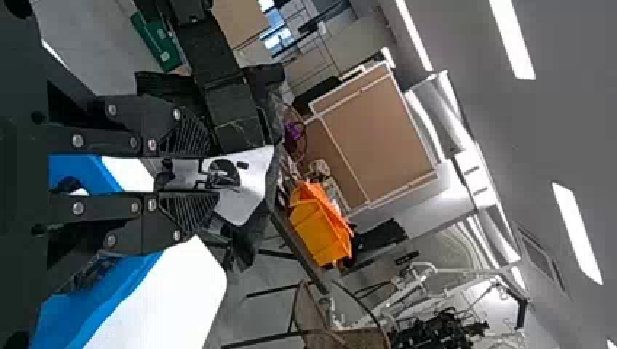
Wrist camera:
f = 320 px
Seen from the camera, point column 355, row 67 lies at a depth of 17.4 ft.
The camera is separated from point column 390, row 218 by 16.5 ft.
The distance from the camera to point column 446, row 201 is 15.6 ft.
Between point column 240, row 22 and point column 446, row 141, the one lying at greater depth is point column 446, row 141.
As for point column 205, row 314 and point column 408, row 135, the farther away is point column 408, row 135.
The real-world distance between point column 390, row 218 and point column 446, row 141 is approximately 4.9 ft.
